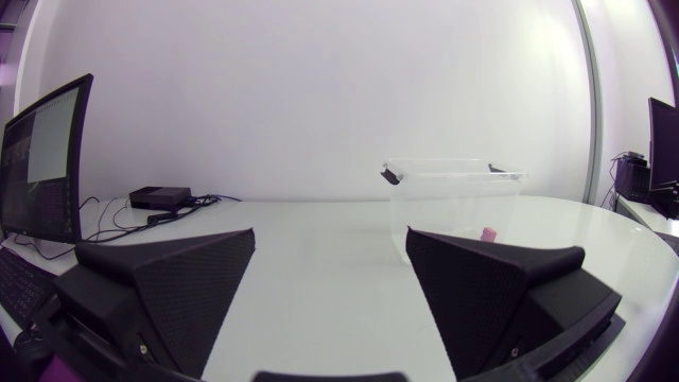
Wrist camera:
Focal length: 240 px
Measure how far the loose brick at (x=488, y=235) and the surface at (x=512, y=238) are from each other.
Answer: 145 millimetres
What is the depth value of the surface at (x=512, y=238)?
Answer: 453 millimetres
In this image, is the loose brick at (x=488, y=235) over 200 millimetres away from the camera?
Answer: yes
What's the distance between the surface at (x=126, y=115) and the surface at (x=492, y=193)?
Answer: 1266 millimetres
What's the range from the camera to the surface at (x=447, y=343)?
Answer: 65 millimetres
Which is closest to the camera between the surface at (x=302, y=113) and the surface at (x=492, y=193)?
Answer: the surface at (x=492, y=193)
